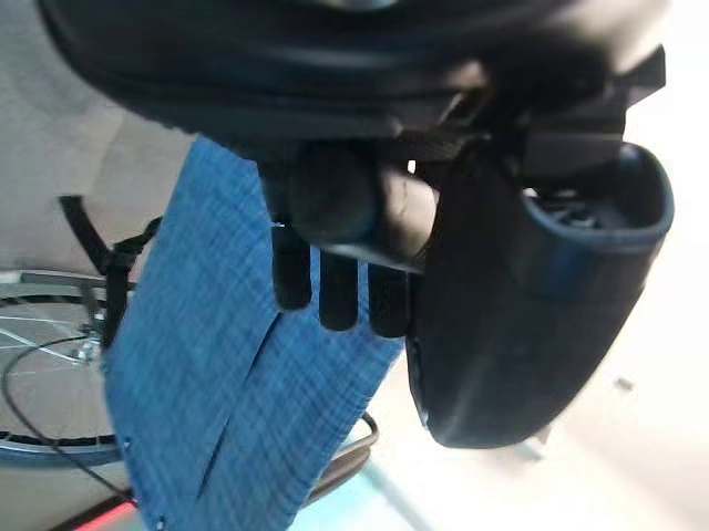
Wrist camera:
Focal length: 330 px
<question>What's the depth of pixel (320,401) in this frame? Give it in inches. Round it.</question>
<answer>Approx. 9 inches.</answer>
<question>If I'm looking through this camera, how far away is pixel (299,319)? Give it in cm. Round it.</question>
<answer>Approx. 25 centimeters.</answer>
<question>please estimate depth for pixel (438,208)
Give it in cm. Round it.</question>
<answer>Approx. 7 centimeters.</answer>
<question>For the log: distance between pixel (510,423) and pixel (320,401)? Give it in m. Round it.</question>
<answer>Approx. 0.18 meters.</answer>
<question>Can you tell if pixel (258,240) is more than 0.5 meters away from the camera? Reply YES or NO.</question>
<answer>NO.</answer>
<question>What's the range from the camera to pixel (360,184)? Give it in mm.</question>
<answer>Approx. 70 millimeters.</answer>
